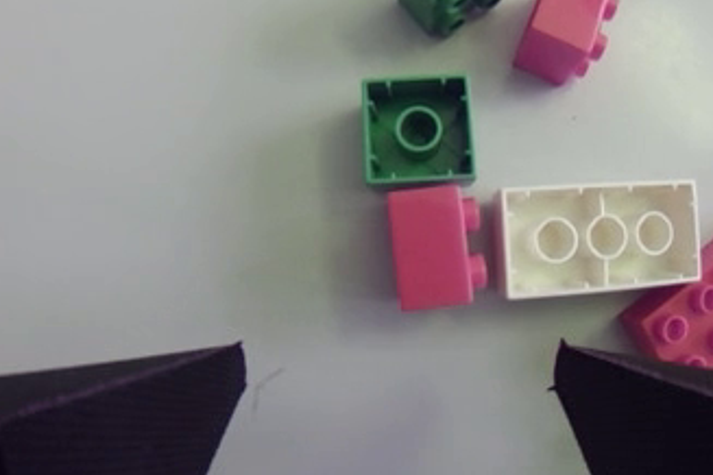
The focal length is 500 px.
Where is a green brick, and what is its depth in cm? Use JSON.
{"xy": [415, 114], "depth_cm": 14.2}
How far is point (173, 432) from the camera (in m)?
0.075
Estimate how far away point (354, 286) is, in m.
0.160
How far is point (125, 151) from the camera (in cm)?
16.6
